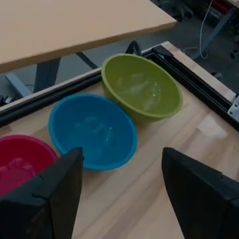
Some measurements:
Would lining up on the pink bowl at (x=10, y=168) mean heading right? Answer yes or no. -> no
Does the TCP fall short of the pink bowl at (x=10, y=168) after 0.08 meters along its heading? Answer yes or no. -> yes
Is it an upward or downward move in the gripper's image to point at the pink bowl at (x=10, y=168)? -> down
